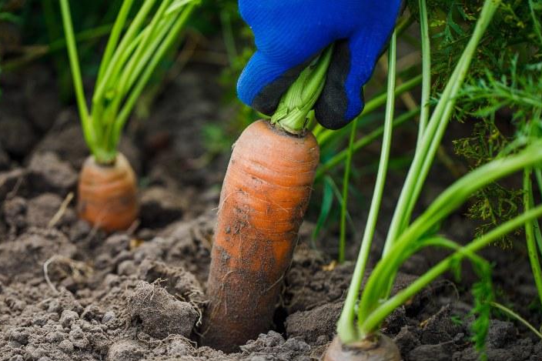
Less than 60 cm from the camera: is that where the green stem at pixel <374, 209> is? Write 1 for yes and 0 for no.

1

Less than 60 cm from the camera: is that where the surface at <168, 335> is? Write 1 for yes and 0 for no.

1

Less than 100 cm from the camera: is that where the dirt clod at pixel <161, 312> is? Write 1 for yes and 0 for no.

1

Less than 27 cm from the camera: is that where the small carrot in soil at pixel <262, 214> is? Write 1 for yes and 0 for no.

0

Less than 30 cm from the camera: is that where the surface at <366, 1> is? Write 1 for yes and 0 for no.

0

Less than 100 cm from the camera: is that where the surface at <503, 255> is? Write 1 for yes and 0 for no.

1

